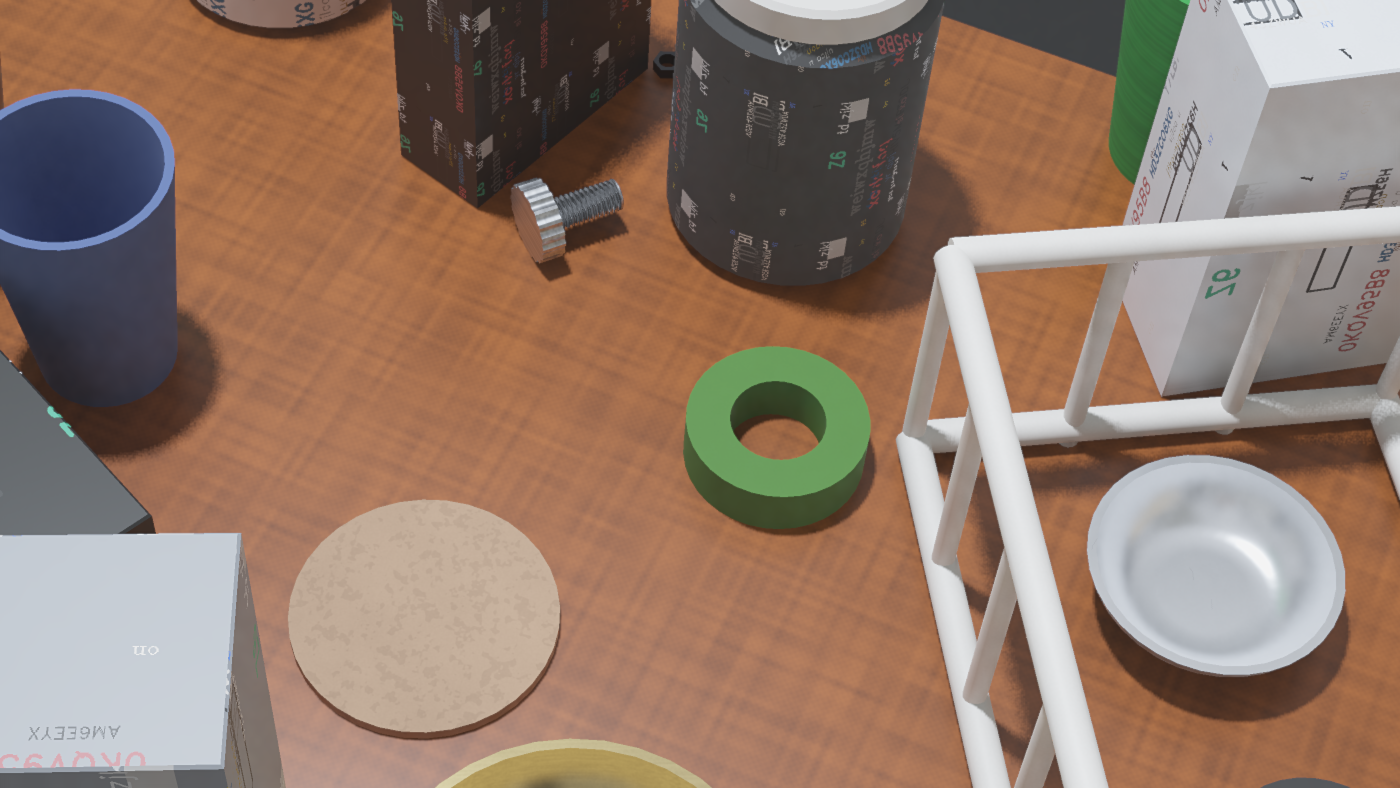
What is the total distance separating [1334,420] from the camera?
83.7 centimetres

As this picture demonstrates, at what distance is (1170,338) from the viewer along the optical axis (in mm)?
828

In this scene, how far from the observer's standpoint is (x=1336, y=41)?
732 millimetres

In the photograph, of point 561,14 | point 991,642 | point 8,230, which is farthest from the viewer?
point 561,14

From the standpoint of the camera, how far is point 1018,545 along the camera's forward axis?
67.6 cm

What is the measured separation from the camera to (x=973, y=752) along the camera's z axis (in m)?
0.746

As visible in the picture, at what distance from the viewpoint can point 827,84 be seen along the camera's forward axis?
77.5cm

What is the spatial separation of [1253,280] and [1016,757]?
17.6cm

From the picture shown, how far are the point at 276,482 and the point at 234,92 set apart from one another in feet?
0.578

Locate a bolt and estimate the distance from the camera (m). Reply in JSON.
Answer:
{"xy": [558, 213], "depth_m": 0.846}

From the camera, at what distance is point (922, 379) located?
30.99 inches

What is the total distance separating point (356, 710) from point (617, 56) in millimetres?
275

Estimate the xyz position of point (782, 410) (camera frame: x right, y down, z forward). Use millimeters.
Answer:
(28, 6, 829)

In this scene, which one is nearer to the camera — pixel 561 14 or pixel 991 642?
pixel 991 642

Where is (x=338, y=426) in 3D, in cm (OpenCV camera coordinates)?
(-12.1, 1.1, 81.9)

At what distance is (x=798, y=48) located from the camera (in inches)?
30.26

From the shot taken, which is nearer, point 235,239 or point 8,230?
point 8,230

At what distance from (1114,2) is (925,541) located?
1295 millimetres
